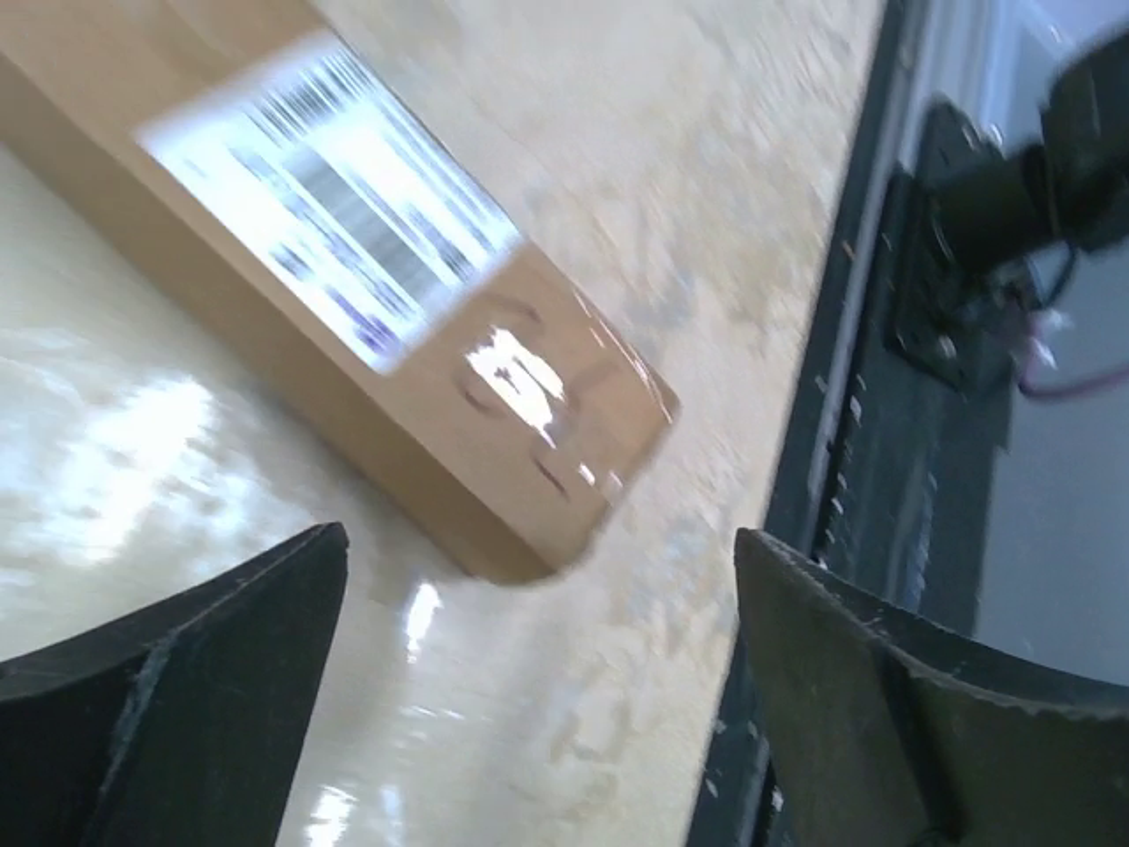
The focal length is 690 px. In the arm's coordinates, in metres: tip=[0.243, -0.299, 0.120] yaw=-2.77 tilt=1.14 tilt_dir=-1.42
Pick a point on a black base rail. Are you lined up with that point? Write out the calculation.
Black base rail: pixel (918, 353)
Going straight down, the gripper lands at: (416, 566)
Offset right in the picture ≈ 0.277 m
Offset up in the picture ≈ 0.123 m
Picture right, in the arm's axes = (cos(yaw), sin(yaw)) = (cos(-2.77), sin(-2.77)) = (-0.932, -0.363)
Picture up, in the arm's axes = (-sin(yaw), cos(yaw)) = (0.363, -0.932)
Move = offset right * picture right + offset up * picture up = 0.277 * (-0.932, -0.363) + 0.123 * (0.363, -0.932) = (-0.214, -0.215) m
New position = tip + move = (0.243, -0.299) + (-0.214, -0.215) = (0.029, -0.514) m
Distance to move = sqrt((-0.214)^2 + (-0.215)^2) = 0.303 m
Lined up (within 0.02 m)? 0.303 >= 0.02, so no
